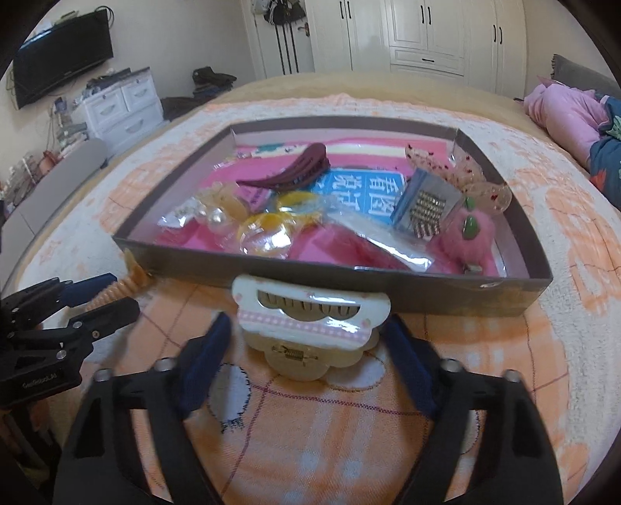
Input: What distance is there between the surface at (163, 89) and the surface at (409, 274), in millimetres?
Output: 2312 mm
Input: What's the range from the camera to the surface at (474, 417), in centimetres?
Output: 7.4 cm
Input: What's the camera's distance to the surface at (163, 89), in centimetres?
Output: 138.4 cm
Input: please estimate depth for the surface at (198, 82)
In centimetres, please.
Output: 166.3 cm
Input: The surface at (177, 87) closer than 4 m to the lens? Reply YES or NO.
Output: YES
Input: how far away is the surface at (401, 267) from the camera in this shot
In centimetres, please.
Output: 12.0 cm
